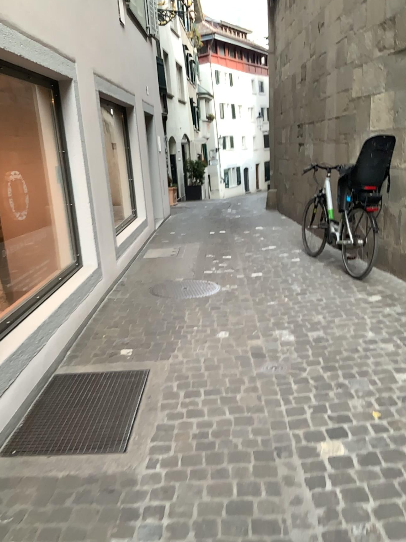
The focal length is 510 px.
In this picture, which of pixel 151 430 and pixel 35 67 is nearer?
pixel 151 430

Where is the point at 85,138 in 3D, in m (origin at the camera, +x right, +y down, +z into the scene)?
(-1.07, -1.20, 4.61)

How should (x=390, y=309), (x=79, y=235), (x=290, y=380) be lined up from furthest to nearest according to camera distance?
(x=79, y=235) > (x=390, y=309) > (x=290, y=380)

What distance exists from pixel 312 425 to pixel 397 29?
3.74m

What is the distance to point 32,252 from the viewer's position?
3.77 m

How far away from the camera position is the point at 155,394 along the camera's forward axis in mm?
3054

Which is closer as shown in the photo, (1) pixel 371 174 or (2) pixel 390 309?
(2) pixel 390 309

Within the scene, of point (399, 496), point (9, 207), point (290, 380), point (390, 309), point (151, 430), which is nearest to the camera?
point (399, 496)

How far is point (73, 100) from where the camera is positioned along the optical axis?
14.7ft

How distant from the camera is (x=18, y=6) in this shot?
3254 millimetres

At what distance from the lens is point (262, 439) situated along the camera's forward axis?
2.51 m

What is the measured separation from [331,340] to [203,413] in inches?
49.0

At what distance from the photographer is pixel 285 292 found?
4808mm

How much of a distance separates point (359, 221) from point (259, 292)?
1.16 meters

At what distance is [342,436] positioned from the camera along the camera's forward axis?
2.46m

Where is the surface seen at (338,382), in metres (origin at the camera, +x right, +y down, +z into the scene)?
(0.78, 0.65, 2.97)

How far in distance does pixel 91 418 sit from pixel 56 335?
901 millimetres

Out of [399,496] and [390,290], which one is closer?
[399,496]

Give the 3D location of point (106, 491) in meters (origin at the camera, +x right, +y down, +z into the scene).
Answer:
(-0.42, 0.96, 2.23)

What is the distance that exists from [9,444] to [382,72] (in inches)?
178

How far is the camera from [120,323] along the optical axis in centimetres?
432

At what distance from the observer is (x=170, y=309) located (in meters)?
4.60

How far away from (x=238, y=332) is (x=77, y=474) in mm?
1861
